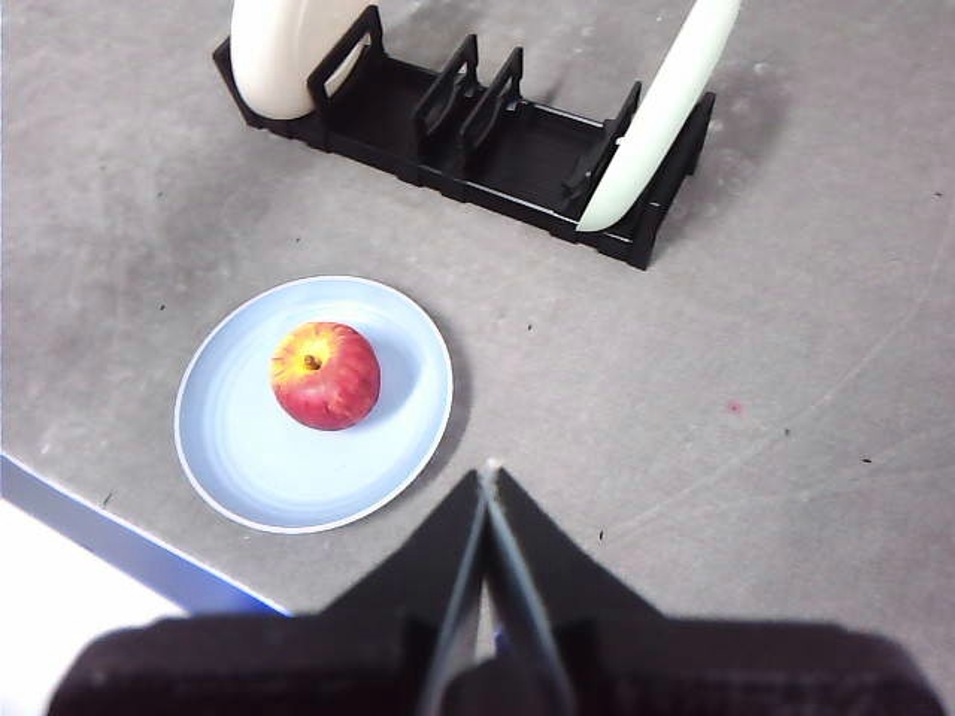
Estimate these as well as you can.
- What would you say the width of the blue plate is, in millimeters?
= 198
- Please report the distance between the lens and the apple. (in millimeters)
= 434
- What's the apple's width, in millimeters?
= 70
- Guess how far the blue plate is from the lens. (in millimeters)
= 471
